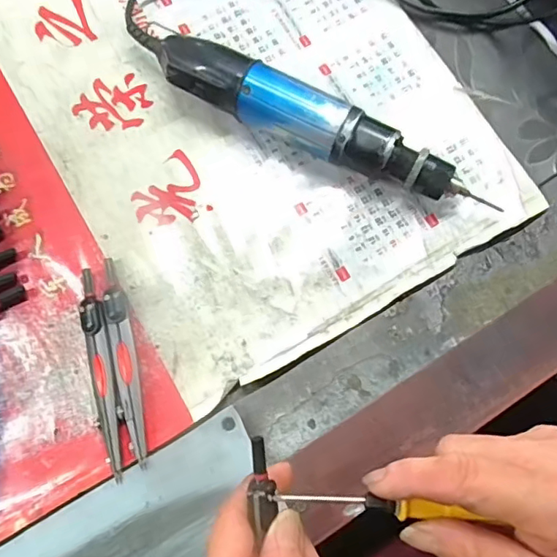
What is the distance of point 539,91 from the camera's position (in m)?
0.384

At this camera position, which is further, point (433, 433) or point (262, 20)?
point (262, 20)

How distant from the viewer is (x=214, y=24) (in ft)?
1.293

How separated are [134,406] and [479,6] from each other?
0.377 metres

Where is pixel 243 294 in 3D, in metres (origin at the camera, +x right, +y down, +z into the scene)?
(-0.023, 0.010, 0.347)

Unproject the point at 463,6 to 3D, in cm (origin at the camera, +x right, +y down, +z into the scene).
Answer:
(13.9, -20.5, 40.0)

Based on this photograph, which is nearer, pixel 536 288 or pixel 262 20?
pixel 536 288

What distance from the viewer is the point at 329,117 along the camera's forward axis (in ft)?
1.095

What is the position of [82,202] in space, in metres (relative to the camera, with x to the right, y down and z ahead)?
(-0.134, -0.052, 0.362)

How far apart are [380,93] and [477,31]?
91 millimetres

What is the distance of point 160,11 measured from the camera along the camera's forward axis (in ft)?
1.299

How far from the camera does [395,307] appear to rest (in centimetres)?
34.5

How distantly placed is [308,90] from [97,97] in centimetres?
15.5

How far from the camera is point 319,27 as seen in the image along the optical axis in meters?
0.395

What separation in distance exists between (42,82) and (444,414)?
35.9cm

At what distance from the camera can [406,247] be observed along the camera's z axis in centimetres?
35.2

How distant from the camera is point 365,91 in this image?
382 millimetres

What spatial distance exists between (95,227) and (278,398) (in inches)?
6.62

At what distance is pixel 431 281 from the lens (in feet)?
1.142

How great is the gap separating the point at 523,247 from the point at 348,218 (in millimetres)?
119

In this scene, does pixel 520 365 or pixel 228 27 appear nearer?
pixel 520 365
